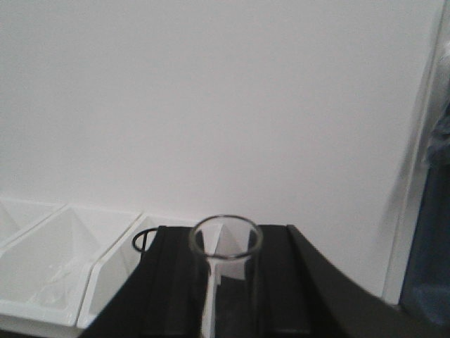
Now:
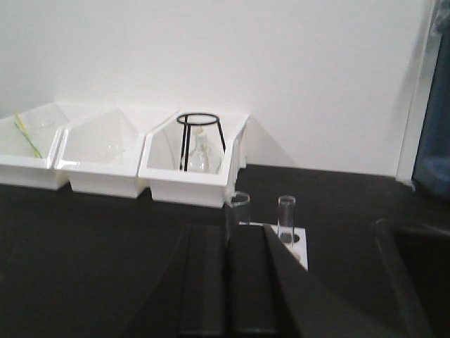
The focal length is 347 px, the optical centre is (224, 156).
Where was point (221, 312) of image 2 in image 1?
on the gripper
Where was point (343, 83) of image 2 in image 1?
[324, 196]
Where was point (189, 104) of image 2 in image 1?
[153, 206]
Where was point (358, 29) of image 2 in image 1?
[340, 142]
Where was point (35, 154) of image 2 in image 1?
out of view
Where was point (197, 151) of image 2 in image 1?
hidden
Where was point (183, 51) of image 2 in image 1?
[147, 151]
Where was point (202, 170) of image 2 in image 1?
hidden
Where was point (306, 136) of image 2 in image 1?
hidden
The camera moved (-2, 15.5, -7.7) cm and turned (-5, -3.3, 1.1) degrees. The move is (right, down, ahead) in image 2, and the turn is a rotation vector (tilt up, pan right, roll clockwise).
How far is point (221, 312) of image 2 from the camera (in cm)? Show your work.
In image 1: it moves with the camera, so can't triangulate
Depth ≈ 7.5 cm
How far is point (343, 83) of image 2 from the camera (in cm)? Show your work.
In image 1: (324, 196)
Lens distortion: small
With the camera's turn undone = (324, 196) rotated by (5, 3.3, -1.1) degrees = (346, 164)
Parallax in y = 164 - 83 = 81 px
Pixels from centre = 164 - 156 = 8 px
Depth = (focal length × move down - pixels from centre × move ahead) / parallax = (347 × 15.5 - 8 × (-7.7)) / 81 = (5378.5 - (-61.6)) / 81 = 5440.1 / 81 = 67.2 cm
